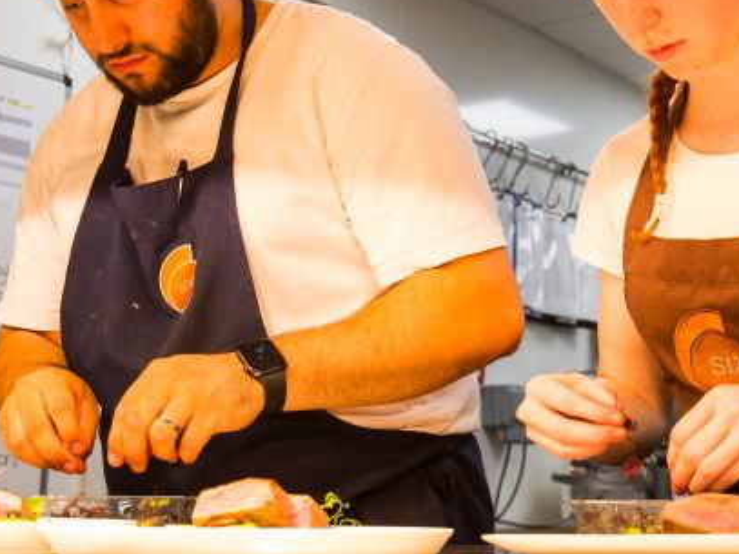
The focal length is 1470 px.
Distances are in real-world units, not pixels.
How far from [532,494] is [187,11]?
144 inches

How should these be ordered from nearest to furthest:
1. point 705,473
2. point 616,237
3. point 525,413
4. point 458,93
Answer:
point 705,473 → point 525,413 → point 616,237 → point 458,93

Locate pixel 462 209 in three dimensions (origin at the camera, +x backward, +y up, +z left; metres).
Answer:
(-1.99, 0.09, -0.13)

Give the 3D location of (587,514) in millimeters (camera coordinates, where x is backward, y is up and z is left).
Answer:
(-1231, -197, -181)

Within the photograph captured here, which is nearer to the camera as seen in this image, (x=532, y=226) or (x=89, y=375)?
(x=89, y=375)

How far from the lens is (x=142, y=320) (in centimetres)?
220

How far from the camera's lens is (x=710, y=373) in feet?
5.97

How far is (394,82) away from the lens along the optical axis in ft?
6.93

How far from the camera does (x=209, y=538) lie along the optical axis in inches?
42.6

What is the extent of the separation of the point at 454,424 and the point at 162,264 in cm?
49

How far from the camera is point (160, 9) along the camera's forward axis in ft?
7.10

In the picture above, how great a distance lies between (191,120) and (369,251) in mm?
398

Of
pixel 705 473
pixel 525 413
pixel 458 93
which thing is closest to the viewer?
pixel 705 473

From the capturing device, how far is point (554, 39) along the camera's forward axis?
6076 mm

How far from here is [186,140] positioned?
2253 mm

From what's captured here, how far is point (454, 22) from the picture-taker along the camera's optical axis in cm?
543

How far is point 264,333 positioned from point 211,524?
91 centimetres

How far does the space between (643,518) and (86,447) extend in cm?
95

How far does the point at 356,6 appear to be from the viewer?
488 centimetres

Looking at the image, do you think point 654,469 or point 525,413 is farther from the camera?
point 654,469

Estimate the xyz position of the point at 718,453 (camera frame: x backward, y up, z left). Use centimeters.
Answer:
(-132, -16, -31)

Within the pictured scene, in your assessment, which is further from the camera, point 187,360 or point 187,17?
point 187,17

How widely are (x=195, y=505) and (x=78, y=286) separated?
1.09 metres
